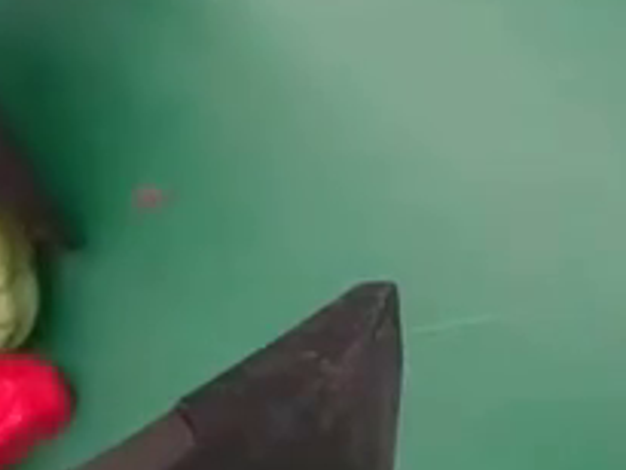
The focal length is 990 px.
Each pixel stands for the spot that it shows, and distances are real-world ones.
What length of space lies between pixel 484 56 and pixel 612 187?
4.5 cm

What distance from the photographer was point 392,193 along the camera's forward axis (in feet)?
0.77

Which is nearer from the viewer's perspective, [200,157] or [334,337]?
[334,337]

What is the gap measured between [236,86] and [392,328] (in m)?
0.17

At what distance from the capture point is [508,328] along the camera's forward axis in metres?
0.22

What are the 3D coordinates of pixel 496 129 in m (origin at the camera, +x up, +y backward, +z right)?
(0.025, -0.229, 0.043)

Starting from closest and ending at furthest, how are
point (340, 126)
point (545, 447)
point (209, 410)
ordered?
1. point (209, 410)
2. point (545, 447)
3. point (340, 126)

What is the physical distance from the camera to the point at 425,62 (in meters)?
0.24

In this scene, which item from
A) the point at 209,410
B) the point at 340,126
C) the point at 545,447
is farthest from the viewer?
the point at 340,126

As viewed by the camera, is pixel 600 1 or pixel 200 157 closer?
pixel 600 1

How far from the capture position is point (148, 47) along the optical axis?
270 millimetres

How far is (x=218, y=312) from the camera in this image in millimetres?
247

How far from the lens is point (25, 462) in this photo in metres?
0.26

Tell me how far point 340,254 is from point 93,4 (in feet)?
0.34

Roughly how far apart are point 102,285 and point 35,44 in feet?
0.24

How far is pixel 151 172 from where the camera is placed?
0.26 metres

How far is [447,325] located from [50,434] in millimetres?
99

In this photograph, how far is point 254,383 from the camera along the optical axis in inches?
3.26

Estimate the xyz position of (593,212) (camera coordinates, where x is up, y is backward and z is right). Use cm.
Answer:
(0.5, -21.6, 6.3)

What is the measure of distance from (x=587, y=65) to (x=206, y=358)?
11.3 centimetres

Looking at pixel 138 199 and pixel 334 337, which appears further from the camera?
pixel 138 199

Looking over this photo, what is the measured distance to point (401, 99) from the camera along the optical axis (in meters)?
0.24

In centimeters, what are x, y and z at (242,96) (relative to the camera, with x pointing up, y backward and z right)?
(3.5, -25.6, -1.7)
